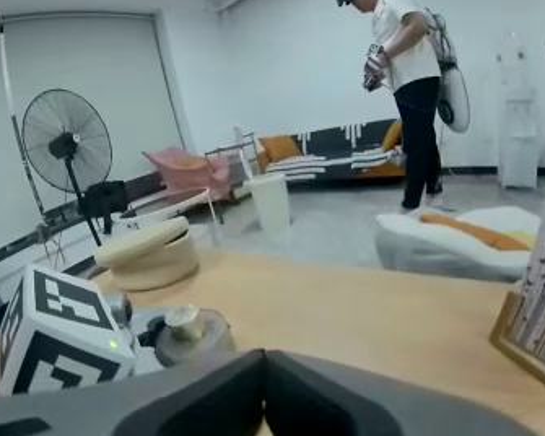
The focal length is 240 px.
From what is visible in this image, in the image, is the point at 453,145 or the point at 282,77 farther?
the point at 282,77

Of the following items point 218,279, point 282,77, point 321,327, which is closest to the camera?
point 321,327

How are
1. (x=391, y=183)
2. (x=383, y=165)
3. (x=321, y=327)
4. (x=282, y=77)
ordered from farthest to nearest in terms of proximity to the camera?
(x=282, y=77), (x=391, y=183), (x=383, y=165), (x=321, y=327)

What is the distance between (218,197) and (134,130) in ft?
4.233

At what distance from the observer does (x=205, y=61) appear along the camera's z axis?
9.422ft

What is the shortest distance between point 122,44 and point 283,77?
1998 mm

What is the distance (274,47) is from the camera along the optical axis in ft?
9.334

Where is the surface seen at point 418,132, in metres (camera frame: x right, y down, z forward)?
(0.899, -0.531, 1.339)

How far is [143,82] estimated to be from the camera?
2.496m

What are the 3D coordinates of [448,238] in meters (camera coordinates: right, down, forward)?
(0.390, 0.042, 0.474)

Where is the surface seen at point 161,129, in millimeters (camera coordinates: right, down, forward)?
(-1345, -1090, 2753)

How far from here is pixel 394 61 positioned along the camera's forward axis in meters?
1.221

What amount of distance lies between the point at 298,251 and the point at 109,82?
265.8cm

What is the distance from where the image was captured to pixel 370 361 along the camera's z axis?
0.744 ft

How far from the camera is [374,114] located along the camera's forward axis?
259.0 cm

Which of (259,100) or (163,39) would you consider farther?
(259,100)

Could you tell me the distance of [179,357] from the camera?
17.8cm

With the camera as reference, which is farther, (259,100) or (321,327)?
(259,100)

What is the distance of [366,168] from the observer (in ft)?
7.229

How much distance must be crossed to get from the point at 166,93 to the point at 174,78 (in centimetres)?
22.5

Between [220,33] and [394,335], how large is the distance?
398.6cm

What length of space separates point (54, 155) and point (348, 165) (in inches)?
97.69

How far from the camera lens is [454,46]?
1843 mm
